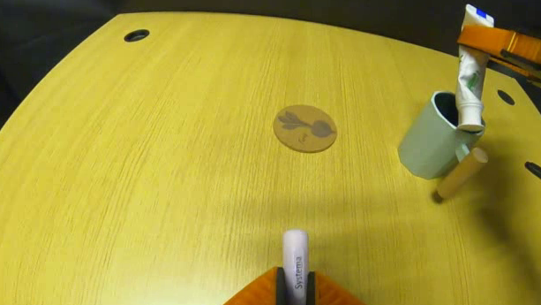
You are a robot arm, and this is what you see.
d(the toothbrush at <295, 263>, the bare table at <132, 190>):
212mm
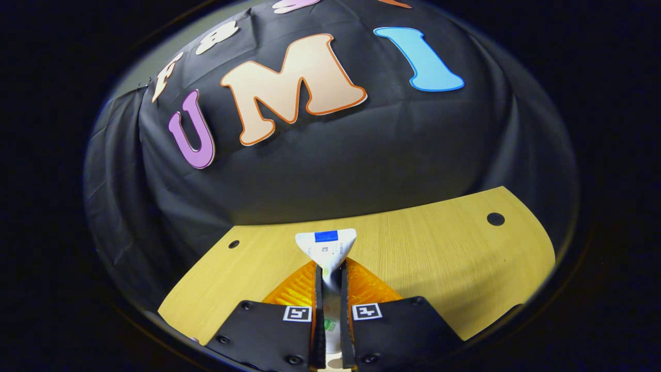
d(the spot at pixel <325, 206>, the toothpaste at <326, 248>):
379mm
